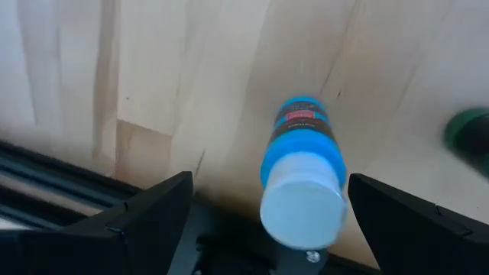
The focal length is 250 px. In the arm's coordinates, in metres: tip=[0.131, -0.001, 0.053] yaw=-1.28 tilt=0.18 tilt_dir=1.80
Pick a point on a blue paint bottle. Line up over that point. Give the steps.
Blue paint bottle: pixel (300, 141)
Where the gripper would land: (269, 183)
Gap right in the image ≈ 0.012 m
Gap up in the image ≈ 0.023 m
Image right, in the arm's axes = (cos(yaw), sin(yaw)) = (cos(-1.28), sin(-1.28)) = (0.287, -0.958)
Image up, in the arm's axes = (-sin(yaw), cos(yaw)) = (0.958, 0.287)
Move = gap right * image right + gap up * image up = 0.012 * (0.287, -0.958) + 0.023 * (0.958, 0.287) = (0.025, -0.005) m
Goal = tip + move = (0.131, -0.001) + (0.025, -0.005) = (0.156, -0.006) m
Length of the move = sqrt(0.025^2 + (-0.005)^2) = 0.025 m
Already lined up (within 0.02 m)? 0.025 >= 0.02, so no
